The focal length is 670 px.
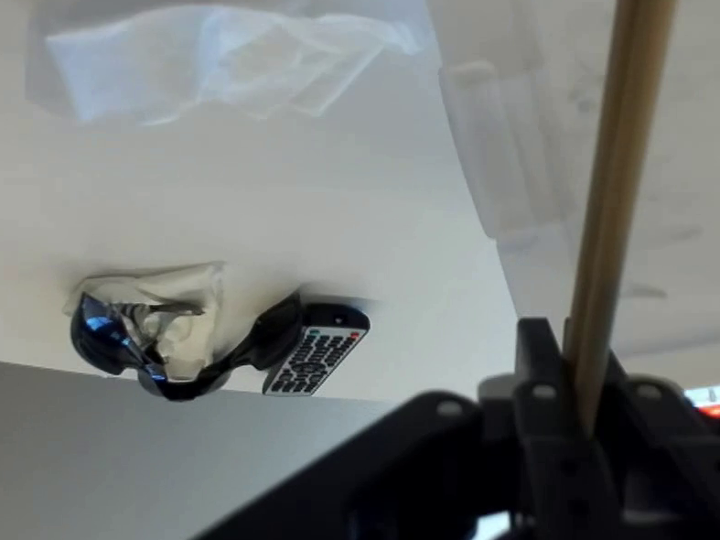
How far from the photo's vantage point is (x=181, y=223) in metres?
0.392

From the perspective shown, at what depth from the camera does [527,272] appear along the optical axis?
0.702ft

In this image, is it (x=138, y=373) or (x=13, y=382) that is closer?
(x=138, y=373)

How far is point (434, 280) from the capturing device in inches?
18.65

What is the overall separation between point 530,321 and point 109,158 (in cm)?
24.6

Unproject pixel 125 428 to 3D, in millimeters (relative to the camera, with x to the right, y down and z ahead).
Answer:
(-561, 386, 1688)

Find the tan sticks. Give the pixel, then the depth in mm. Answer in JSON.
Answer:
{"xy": [623, 158], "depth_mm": 108}

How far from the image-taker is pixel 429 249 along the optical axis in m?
0.429

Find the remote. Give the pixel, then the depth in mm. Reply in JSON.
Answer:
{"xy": [317, 355], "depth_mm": 550}

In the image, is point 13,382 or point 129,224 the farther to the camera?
point 13,382

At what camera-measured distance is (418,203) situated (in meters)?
0.379

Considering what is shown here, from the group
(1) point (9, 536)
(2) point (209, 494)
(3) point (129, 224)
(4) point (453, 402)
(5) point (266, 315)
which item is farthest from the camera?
(2) point (209, 494)

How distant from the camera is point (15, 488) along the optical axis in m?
1.541

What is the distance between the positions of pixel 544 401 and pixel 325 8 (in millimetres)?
143

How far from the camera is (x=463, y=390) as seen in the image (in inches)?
30.03

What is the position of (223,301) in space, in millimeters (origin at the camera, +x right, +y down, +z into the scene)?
(-96, 23, 492)

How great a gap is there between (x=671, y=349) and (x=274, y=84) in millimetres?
185

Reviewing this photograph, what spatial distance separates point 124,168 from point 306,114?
0.330 feet

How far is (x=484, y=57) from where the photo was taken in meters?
0.182
